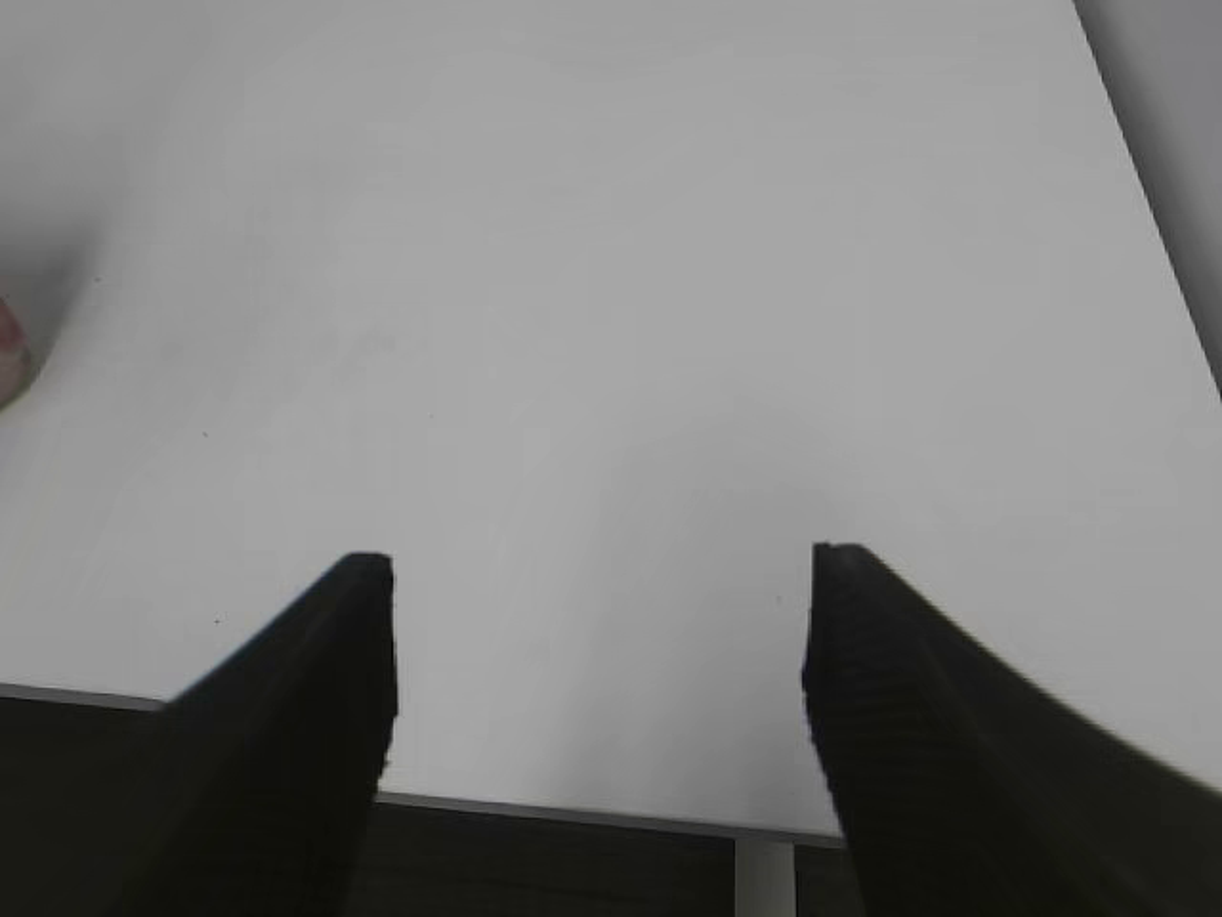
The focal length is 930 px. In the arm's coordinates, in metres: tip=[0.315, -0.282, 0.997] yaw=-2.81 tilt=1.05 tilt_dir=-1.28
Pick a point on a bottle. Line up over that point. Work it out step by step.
Bottle: pixel (14, 354)
Spot straight below the gripper: (551, 915)
Error right in the image ≈ -0.247 m
Error up in the image ≈ 0.229 m
Image right, in the arm's axes = (cos(yaw), sin(yaw)) = (cos(-2.81), sin(-2.81)) = (-0.946, -0.326)
Image up, in the arm's axes = (-sin(yaw), cos(yaw)) = (0.326, -0.946)
Move = error right * image right + error up * image up = -0.247 * (-0.946, -0.326) + 0.229 * (0.326, -0.946) = (0.308, -0.136) m
New position = tip + move = (0.315, -0.282) + (0.308, -0.136) = (0.623, -0.418) m
Length of the move = sqrt(0.308^2 + (-0.136)^2) = 0.337 m
Lined up before moving (within 0.02 m)? 0.337 >= 0.02, so no
